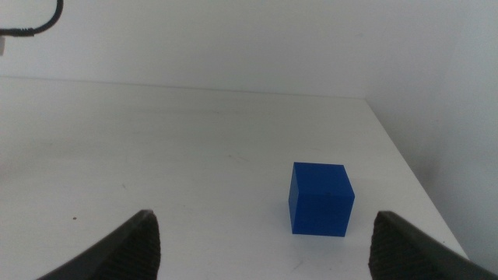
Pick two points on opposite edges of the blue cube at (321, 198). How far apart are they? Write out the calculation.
Physical size ≈ 6.9 cm
Opposite edges: (319, 234), (323, 164)
Apparent size = √((323 − 319)² + (234 − 164)²) = 70 px
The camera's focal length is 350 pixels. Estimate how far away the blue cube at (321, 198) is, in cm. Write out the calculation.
Distance from the camera = focal length × physical size ÷ apparent size = 350 × 6.9 ÷ 70 = 34.5 cm
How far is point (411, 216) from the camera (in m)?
0.38
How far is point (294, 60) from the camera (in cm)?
62.6
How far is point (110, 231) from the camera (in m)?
0.33
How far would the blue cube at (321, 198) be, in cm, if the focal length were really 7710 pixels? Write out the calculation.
Distance from the camera = focal length × physical size ÷ apparent size = 7710 × 6.9 ÷ 70 = 760.0 cm
